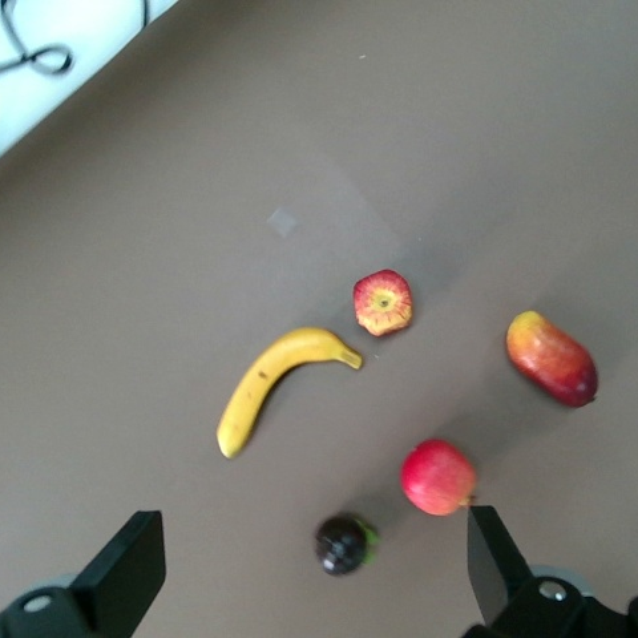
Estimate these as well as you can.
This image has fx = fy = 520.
The apple located at [384, 302] within 61 cm of the fingers' ends?
Options: Yes | No
Yes

how far is the banana located at [263, 375] in front of gripper along the direction its pointing
Options: 21 cm | 76 cm | 40 cm
40 cm

Should the hand be moved left or right to match up with the banana located at [263, 375]?
Options: right | left
left

